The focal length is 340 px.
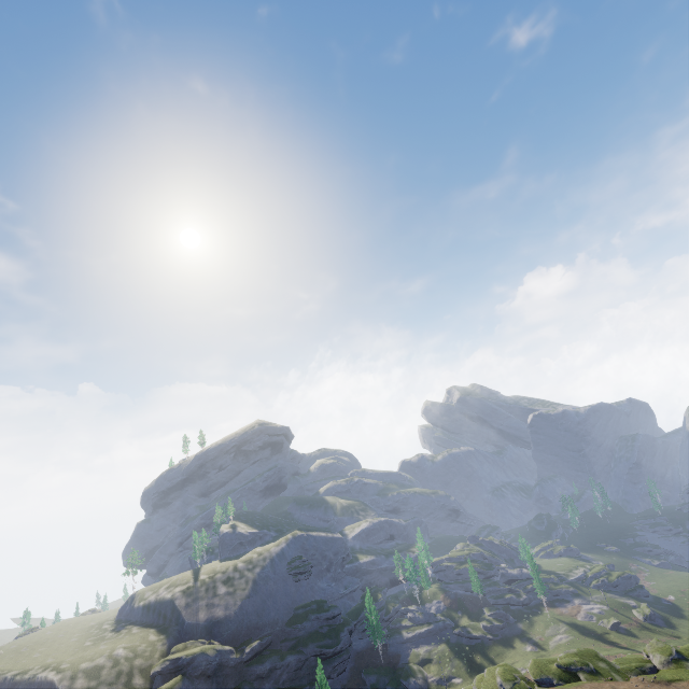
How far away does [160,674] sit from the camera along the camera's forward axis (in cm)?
6794

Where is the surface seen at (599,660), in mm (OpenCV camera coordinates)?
(32565, 40414, 44062)

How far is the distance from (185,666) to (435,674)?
54.8 meters

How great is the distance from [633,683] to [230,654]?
2854 inches

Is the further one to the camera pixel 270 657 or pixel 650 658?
pixel 270 657

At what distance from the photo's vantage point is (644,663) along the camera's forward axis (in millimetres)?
44156

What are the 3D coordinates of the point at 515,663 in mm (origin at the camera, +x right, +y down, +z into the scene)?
(37365, 69898, 75438)

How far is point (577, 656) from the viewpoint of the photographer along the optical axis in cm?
4469

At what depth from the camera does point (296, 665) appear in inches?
3046

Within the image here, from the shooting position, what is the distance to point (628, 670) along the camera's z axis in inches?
1690

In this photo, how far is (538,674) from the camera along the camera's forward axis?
43.3 metres

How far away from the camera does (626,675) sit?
42250mm

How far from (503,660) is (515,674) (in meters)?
45.8

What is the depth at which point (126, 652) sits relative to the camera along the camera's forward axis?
73562 mm

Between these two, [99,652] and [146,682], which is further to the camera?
[99,652]

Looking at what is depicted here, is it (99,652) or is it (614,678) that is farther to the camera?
(99,652)

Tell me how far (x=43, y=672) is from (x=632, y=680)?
103 m

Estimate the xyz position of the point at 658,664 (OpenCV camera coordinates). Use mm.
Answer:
(40053, 40877, 43969)

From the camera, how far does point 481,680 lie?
46.8 m

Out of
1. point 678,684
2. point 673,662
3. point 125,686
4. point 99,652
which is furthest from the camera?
point 99,652

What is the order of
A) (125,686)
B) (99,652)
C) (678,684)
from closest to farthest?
(678,684) → (125,686) → (99,652)

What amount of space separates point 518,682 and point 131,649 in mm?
78289

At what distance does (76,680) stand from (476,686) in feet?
248
